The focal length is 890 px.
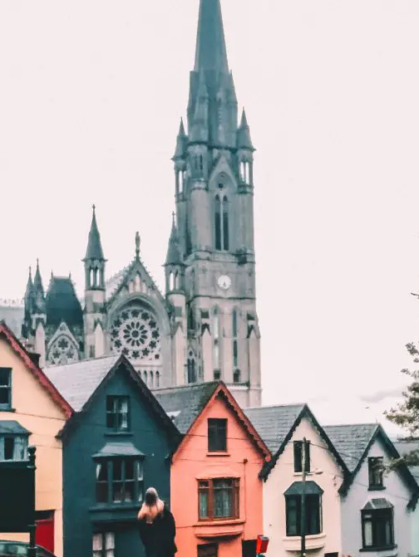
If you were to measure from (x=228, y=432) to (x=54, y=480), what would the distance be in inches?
331

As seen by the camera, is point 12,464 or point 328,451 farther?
point 328,451

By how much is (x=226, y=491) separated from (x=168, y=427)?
401 centimetres

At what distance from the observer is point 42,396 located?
111 feet

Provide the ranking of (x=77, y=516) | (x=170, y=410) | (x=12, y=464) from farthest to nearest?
(x=170, y=410) > (x=77, y=516) > (x=12, y=464)

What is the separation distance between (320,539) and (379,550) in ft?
11.8

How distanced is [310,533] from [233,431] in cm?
583

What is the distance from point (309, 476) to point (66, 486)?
38.6ft

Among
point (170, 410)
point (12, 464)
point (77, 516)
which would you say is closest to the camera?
point (12, 464)

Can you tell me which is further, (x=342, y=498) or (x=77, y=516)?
(x=342, y=498)

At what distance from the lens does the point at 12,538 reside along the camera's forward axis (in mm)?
30643

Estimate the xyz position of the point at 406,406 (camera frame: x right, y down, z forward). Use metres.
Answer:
(6.88, 4.48, 30.88)

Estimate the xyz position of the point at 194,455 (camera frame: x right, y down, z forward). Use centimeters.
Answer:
(-62, 749, 3735)

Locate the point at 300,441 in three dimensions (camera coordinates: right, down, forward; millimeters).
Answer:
(4126, 7390, 40004)

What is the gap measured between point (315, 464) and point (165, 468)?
7.66 metres

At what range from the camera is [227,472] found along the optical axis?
37.9 m

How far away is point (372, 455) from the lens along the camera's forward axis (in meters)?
42.1

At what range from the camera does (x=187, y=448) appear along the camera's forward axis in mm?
37208

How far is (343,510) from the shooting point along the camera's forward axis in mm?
40795

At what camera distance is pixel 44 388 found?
33913 millimetres

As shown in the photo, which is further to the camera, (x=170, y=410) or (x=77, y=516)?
(x=170, y=410)

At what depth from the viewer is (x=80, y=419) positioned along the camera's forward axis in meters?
34.6

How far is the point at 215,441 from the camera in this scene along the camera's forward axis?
1499 inches
